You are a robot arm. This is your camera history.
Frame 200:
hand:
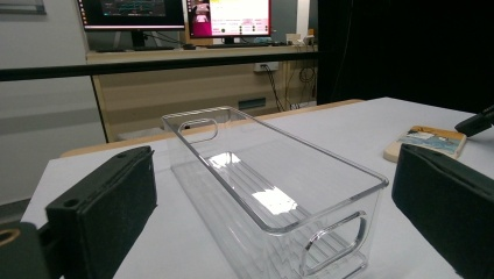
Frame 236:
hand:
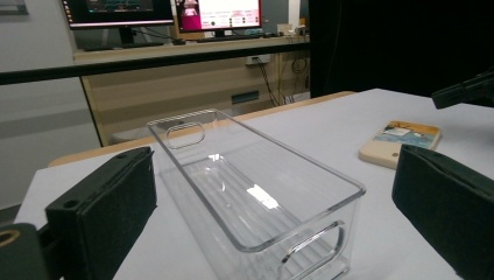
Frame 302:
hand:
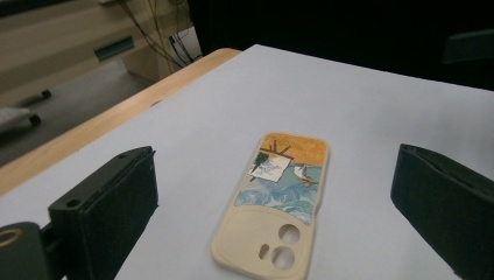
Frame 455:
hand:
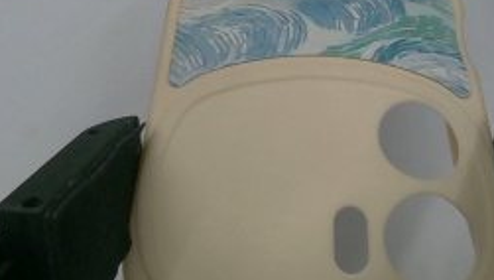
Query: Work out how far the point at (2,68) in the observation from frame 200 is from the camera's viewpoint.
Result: Estimated at 107.3 centimetres.
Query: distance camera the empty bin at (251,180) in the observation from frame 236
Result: Roughly 31.9 centimetres from the viewpoint.
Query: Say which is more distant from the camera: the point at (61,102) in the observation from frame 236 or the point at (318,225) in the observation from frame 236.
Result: My answer is the point at (61,102) in the observation from frame 236.
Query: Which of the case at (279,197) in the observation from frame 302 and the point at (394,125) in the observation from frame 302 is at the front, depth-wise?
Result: The case at (279,197) in the observation from frame 302 is closer.
